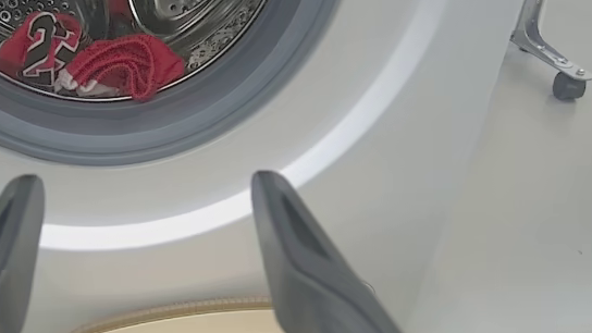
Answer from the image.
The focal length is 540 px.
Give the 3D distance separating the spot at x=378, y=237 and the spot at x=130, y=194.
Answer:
The distance is about 22.0 cm.
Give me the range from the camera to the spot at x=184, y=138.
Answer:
Approximately 39.5 cm.
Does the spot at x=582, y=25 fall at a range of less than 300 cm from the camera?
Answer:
Yes.
